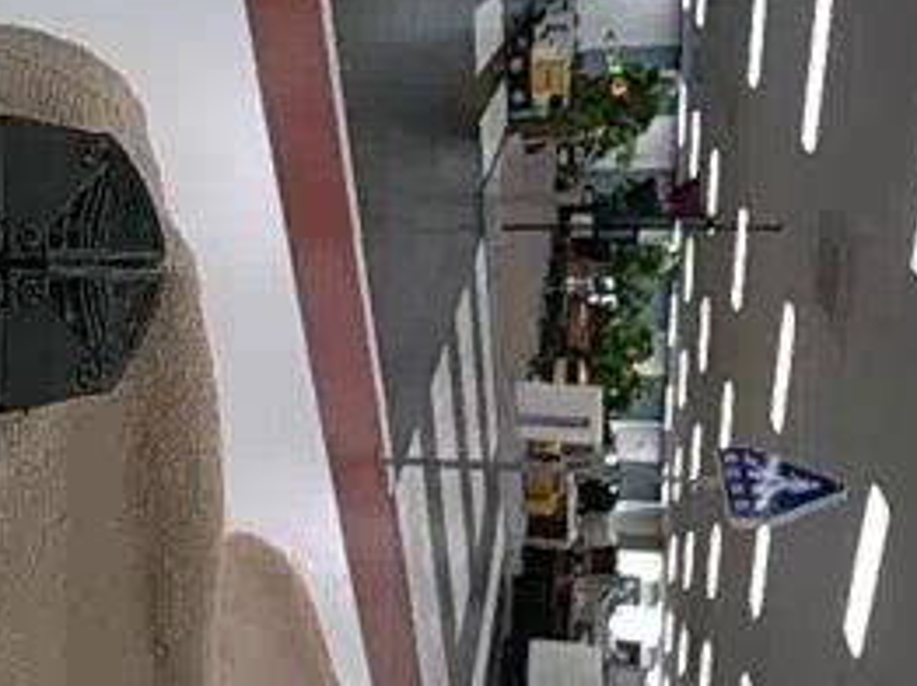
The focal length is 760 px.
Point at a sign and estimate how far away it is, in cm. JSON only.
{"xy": [775, 491], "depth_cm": 312.8}
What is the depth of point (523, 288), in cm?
925.2
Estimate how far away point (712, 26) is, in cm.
1086.4
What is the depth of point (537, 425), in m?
7.82
